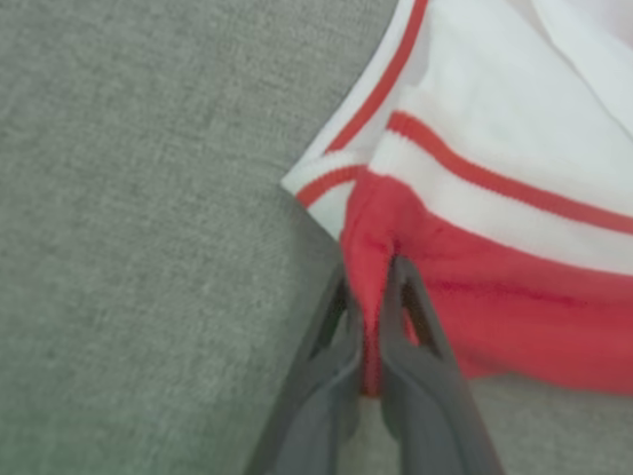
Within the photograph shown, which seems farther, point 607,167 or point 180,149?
point 607,167

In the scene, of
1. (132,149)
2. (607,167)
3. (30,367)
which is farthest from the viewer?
(607,167)

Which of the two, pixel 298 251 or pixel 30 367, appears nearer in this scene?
pixel 30 367

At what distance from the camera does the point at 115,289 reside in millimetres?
98

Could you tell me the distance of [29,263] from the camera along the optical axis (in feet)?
0.314

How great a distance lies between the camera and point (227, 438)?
0.093m

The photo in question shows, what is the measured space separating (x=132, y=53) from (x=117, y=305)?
54 mm

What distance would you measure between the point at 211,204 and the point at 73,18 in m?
0.049

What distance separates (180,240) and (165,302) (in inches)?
0.48

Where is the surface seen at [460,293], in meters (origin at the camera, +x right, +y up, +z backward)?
(0.030, -0.012, -0.113)

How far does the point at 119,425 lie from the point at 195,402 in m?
0.012

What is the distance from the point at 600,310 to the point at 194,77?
0.104 meters

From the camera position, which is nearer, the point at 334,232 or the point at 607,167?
the point at 334,232

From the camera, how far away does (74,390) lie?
90mm

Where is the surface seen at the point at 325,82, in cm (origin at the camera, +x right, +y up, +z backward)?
(0.2, 3.6, -13.1)

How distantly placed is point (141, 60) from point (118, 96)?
11mm

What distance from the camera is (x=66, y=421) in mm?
88

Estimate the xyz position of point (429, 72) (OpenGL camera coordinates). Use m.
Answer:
(0.027, 0.039, -0.129)

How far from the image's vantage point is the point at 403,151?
0.114 metres

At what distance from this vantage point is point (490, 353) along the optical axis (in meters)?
0.110

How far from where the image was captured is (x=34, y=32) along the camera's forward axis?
4.47 inches

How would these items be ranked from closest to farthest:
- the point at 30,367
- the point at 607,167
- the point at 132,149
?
the point at 30,367 → the point at 132,149 → the point at 607,167

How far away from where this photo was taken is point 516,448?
10.5cm
